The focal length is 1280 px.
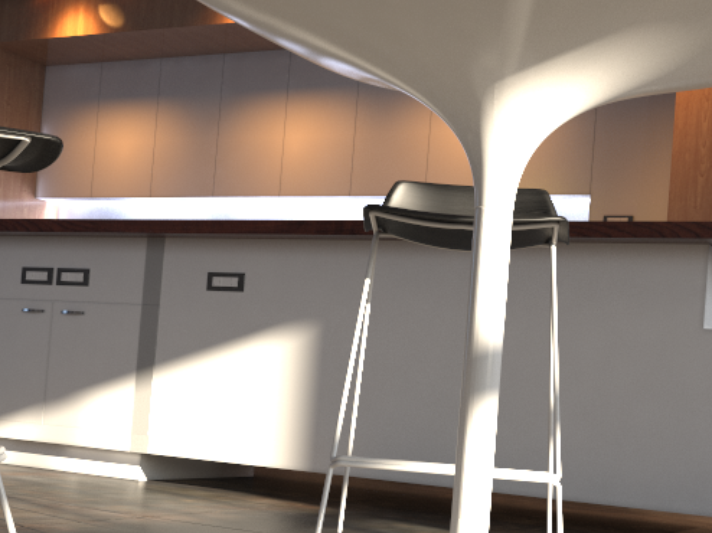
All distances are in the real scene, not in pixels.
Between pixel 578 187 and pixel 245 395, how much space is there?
9.63ft

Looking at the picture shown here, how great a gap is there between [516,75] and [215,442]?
3.14 meters

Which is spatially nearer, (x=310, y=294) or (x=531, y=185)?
(x=310, y=294)

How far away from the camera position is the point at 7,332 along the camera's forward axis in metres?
5.09

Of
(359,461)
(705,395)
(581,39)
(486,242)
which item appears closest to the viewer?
(581,39)

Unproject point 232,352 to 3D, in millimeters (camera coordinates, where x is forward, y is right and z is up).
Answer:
(4562, -441, -308)

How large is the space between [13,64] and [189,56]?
1.23 meters

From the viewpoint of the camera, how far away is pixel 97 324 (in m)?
4.87

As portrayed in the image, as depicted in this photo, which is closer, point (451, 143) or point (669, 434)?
point (669, 434)

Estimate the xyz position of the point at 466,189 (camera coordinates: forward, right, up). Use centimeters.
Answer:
(262, 22, 16)

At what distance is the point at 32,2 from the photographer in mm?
8141

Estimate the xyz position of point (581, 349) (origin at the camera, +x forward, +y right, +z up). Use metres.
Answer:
(3.94, 0.70, -0.26)

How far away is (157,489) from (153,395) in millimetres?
405

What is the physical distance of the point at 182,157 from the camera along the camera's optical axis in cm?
812

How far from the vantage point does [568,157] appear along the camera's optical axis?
6.88 metres

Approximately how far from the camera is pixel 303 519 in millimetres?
3776

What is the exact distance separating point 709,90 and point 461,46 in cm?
469

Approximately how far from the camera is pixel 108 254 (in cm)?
489

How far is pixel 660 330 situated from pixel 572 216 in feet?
10.8

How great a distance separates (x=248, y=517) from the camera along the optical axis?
3695 mm

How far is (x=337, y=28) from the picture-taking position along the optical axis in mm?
1649

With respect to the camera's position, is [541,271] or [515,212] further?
[541,271]

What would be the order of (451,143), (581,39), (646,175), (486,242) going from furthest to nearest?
(451,143) → (646,175) → (486,242) → (581,39)
